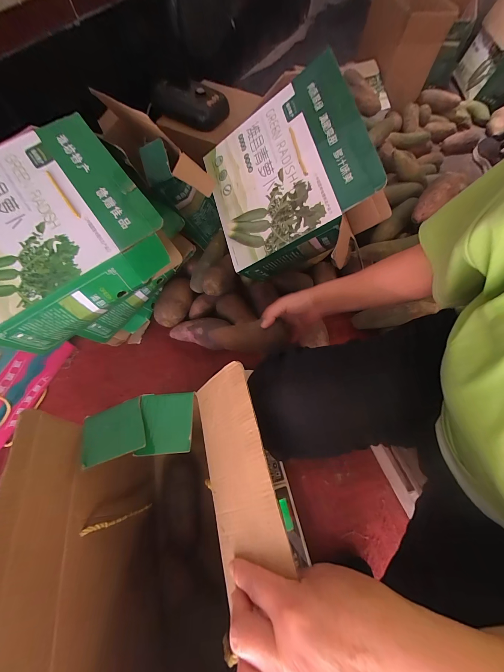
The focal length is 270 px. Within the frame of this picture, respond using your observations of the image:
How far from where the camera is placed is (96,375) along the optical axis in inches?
28.43

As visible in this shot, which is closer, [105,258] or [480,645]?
[480,645]

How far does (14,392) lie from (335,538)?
78.5cm

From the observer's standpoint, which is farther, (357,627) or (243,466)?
(243,466)

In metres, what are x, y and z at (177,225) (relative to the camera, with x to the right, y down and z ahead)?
(-0.174, -0.258, 0.630)

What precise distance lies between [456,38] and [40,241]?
72.58 inches

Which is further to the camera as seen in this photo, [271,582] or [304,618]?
[271,582]

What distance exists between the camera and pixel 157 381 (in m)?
0.727

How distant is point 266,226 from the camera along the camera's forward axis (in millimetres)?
630

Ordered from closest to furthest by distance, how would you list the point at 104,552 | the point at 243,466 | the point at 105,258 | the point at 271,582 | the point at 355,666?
the point at 355,666, the point at 271,582, the point at 243,466, the point at 104,552, the point at 105,258

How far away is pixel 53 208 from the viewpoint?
492mm

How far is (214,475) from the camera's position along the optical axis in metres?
0.283

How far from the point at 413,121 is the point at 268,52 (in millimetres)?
945

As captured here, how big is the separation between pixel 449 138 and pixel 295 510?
5.040 feet

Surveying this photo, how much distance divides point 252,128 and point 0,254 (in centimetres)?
59.5

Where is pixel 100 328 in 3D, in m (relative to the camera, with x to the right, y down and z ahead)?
(-0.358, -0.017, 0.637)

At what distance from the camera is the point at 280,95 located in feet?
2.060

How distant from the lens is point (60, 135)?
0.540 metres

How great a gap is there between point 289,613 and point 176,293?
2.301 feet

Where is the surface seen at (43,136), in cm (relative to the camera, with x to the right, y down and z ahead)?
(-41.8, -40.1, 54.2)

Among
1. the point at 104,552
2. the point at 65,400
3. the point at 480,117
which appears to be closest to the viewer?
the point at 104,552

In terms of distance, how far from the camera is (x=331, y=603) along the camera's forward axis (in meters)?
0.168

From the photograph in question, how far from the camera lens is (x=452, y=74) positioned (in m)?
1.482
